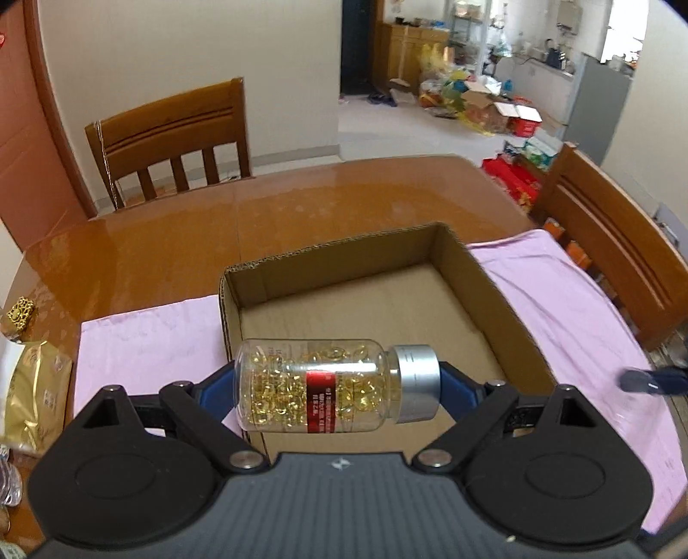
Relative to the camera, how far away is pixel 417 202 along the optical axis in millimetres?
488

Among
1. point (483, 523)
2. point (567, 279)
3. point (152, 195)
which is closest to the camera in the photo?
point (483, 523)

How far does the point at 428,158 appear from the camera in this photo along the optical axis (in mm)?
591

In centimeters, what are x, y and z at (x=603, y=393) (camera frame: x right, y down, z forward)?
(31.6, 12.8, 27.4)

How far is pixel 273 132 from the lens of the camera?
1.840 m

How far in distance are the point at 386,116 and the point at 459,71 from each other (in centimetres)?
122.3

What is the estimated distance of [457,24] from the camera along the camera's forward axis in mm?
2677

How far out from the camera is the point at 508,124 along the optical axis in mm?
2571

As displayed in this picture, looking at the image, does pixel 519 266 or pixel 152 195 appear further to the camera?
pixel 152 195

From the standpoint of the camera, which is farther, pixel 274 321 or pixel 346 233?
pixel 346 233

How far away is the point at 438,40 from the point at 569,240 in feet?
11.575

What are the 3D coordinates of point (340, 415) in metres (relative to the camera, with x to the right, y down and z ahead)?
(0.000, 0.049, 0.118)

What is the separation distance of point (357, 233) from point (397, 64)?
136.29 inches

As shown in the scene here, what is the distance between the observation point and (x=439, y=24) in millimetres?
2614

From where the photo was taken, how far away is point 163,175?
1661 millimetres

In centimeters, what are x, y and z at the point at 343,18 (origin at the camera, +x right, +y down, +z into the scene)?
(3.6, -304.6, 267.5)

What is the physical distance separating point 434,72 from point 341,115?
132.6cm

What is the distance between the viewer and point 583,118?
136.8cm

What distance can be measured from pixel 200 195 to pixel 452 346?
45.1cm

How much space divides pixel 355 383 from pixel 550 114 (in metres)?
4.518

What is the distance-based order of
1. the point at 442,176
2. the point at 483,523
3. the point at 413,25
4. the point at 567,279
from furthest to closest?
1. the point at 413,25
2. the point at 442,176
3. the point at 567,279
4. the point at 483,523

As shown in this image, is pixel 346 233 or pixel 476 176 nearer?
pixel 346 233

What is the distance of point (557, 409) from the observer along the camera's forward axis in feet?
0.231
